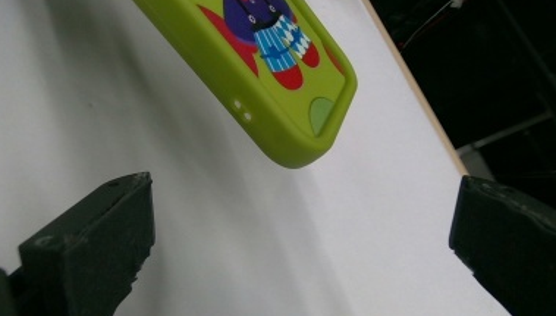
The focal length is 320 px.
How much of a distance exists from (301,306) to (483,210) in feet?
0.363

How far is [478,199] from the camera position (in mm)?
76

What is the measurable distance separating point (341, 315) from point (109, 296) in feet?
0.462

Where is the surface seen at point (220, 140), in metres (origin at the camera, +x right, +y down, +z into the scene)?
(-0.031, -0.010, 0.173)

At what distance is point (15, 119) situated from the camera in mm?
115

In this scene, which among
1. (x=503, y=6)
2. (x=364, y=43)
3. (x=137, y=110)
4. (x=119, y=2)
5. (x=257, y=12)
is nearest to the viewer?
(x=257, y=12)

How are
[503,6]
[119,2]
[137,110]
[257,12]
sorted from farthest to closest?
[503,6]
[119,2]
[137,110]
[257,12]

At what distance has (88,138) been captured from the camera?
12.9 centimetres

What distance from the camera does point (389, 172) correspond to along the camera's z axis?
0.898 ft

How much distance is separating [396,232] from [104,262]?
8.70 inches

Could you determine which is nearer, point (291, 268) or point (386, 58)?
point (291, 268)

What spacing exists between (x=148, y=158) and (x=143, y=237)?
0.072 metres

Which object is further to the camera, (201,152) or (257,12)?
(201,152)

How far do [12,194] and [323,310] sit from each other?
146 mm

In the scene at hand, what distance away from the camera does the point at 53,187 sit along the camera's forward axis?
0.114 metres

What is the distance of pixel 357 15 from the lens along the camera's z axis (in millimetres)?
391

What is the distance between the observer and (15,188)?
0.107m

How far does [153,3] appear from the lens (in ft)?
0.298

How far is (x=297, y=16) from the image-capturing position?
0.134 meters

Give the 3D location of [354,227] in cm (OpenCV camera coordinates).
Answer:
(5.0, 4.6, 21.2)

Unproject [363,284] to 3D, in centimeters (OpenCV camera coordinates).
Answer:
(5.2, 7.7, 19.4)

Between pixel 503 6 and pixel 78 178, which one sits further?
pixel 503 6

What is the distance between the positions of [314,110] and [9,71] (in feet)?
0.391
